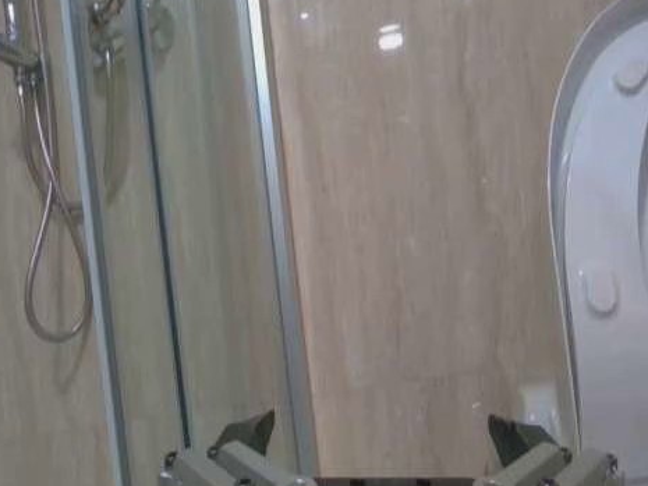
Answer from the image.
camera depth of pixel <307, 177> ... 37.1 inches
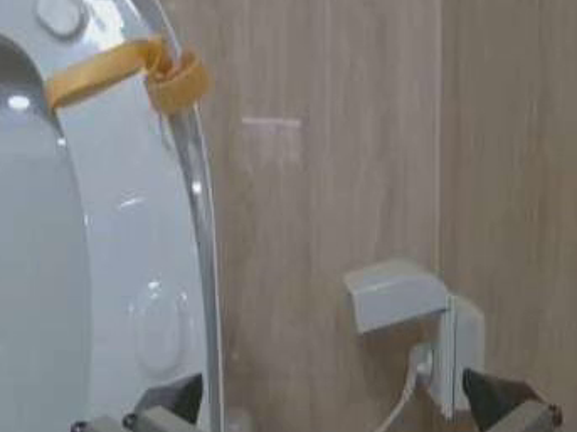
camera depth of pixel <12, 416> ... 16.9 inches
